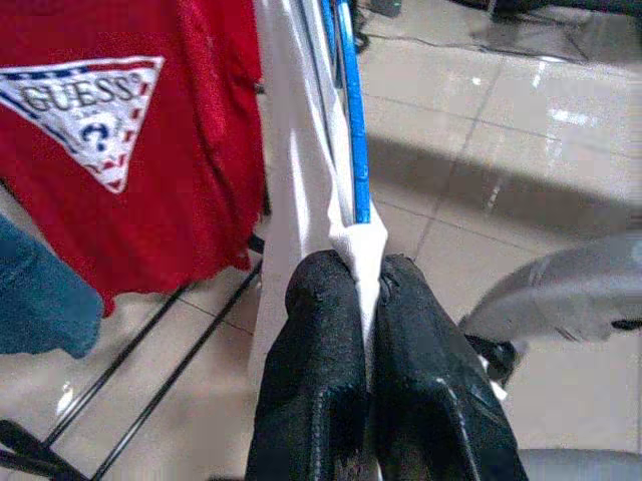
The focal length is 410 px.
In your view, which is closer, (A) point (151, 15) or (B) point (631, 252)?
(B) point (631, 252)

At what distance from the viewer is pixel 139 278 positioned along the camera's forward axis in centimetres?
87.7

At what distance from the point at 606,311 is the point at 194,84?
1.937 ft

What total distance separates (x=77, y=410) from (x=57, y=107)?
0.742 metres

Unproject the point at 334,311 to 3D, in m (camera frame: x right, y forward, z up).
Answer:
(0.002, 0.069, -0.012)

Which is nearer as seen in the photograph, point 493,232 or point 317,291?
point 317,291

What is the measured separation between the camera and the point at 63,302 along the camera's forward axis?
521 mm

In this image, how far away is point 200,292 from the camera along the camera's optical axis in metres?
1.136

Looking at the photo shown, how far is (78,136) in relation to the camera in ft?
1.981

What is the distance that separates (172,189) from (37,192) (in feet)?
0.686

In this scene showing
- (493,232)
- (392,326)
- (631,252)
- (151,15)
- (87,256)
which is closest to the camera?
(392,326)

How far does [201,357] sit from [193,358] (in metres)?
0.021

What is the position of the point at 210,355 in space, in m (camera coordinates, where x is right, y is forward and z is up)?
(-0.283, 1.016, -0.286)

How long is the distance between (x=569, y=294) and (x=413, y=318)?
0.422 m

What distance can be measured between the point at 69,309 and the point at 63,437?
1.969ft

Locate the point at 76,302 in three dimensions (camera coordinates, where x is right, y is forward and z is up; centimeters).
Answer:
(-32.8, 53.5, -8.0)

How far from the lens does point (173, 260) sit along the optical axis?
2.813 feet

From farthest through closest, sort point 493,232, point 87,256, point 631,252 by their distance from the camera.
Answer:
point 493,232
point 87,256
point 631,252

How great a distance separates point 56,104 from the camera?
56.1 centimetres

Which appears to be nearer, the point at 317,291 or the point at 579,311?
the point at 317,291

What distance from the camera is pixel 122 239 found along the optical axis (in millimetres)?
778

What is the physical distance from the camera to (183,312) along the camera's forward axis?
43.34 inches

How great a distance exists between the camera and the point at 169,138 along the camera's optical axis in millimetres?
659
